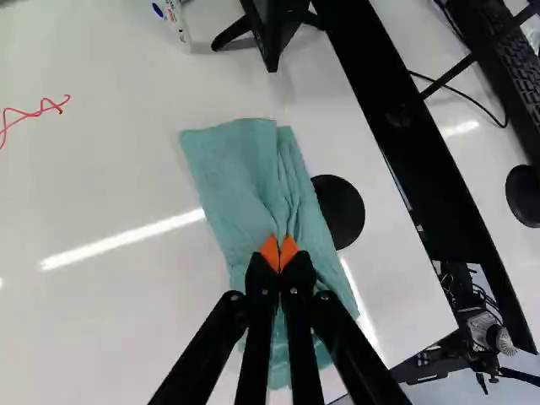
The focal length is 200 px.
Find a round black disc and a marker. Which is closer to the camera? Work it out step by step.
Round black disc: at (339, 213), depth ≈ 23.9 cm
Marker: at (175, 18), depth ≈ 20.6 cm
Depths: 20.6 < 23.9
Closer to the camera: marker
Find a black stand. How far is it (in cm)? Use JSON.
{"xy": [272, 29], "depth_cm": 17.1}
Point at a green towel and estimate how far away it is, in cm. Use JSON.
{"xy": [229, 164], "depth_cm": 21.5}
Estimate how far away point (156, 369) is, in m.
0.19
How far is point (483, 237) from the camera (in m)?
0.26
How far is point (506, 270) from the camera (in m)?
0.25
